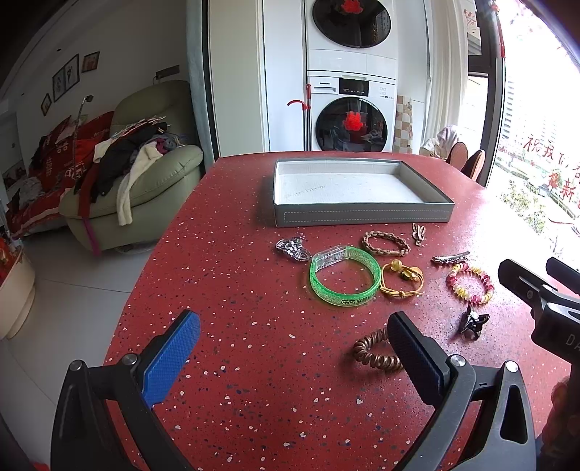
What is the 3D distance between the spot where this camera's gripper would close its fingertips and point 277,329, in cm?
7.0

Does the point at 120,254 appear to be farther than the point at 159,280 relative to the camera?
Yes

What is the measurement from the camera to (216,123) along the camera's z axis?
1041 millimetres

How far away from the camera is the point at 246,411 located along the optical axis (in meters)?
0.131

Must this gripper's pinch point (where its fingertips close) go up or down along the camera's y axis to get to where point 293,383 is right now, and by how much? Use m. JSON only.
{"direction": "down", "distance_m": 0.068}

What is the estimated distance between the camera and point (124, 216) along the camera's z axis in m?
0.872

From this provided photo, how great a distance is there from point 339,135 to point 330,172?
1066mm

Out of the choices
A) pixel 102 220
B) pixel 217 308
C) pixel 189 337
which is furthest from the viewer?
pixel 102 220

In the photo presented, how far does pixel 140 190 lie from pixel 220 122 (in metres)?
0.557

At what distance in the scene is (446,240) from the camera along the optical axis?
0.277 metres

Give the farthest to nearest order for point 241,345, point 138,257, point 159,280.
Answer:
point 138,257
point 159,280
point 241,345

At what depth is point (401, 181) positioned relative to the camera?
436mm

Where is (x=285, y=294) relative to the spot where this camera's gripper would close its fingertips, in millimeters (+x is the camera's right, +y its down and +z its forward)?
(-7, 12, 88)

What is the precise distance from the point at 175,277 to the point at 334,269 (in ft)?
0.619

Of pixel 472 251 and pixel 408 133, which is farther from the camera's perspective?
pixel 408 133

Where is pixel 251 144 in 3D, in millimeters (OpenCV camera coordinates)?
(-227, -569, 1127)

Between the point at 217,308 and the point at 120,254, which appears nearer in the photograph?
the point at 217,308

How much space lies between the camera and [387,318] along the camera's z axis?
7.46 inches

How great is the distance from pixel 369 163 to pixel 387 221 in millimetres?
213

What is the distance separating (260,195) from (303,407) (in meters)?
0.344

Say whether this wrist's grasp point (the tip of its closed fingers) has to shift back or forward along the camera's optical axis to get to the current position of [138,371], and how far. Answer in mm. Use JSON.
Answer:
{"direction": "back", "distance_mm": 73}

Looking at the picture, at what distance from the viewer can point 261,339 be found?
0.181 meters

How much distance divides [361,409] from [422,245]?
0.743 ft

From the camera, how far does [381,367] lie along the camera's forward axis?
5.55 inches

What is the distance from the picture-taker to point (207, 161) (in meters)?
1.195

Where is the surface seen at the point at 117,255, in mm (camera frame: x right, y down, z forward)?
(-1136, 48, 1131)

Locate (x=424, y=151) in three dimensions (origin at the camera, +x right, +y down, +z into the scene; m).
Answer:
(0.765, -0.558, 1.051)
